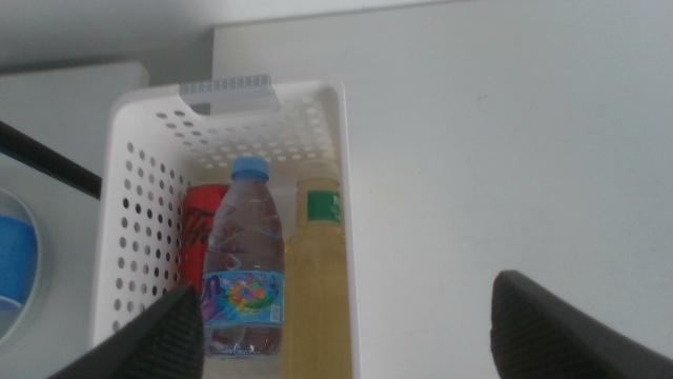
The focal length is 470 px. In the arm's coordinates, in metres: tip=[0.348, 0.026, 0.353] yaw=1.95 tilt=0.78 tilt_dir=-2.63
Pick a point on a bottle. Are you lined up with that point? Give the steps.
Bottle: at (242, 293)
Going straight down, the gripper lands at: (400, 359)
Gap right in the image ≈ -0.105 m
Gap up in the image ≈ 0.045 m
Image right, in the arm's axes = (cos(yaw), sin(yaw)) = (cos(1.95), sin(1.95)) = (-0.370, 0.929)
Image up, in the arm's axes = (-sin(yaw), cos(yaw)) = (-0.929, -0.370)
Move = gap right × image right + gap up × image up = -0.105 × (-0.370, 0.929) + 0.045 × (-0.929, -0.370) = (-0.003, -0.114) m
Target = tip + move = (0.348, 0.026) + (-0.003, -0.114) = (0.345, -0.088) m
Distance to move = √((-0.003)² + (-0.114)²) = 0.114 m
Lined up (within 0.02 m)? 0.114 ≥ 0.02, so no
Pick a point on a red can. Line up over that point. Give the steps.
Red can: at (204, 196)
Going straight down, the gripper lands at: (400, 359)
Gap right in the image ≈ -0.164 m
Gap up in the image ≈ 0.146 m
Image right, in the arm's axes = (cos(yaw), sin(yaw)) = (cos(1.95), sin(1.95)) = (-0.370, 0.929)
Image up, in the arm's axes = (-sin(yaw), cos(yaw)) = (-0.929, -0.370)
Move = gap right × image right + gap up × image up = -0.164 × (-0.370, 0.929) + 0.146 × (-0.929, -0.370) = (-0.075, -0.206) m
Target = tip + move = (0.348, 0.026) + (-0.075, -0.206) = (0.273, -0.180) m
Distance to move = √((-0.075)² + (-0.206)²) = 0.219 m
Already lined up (within 0.02 m)? 0.219 ≥ 0.02, so no
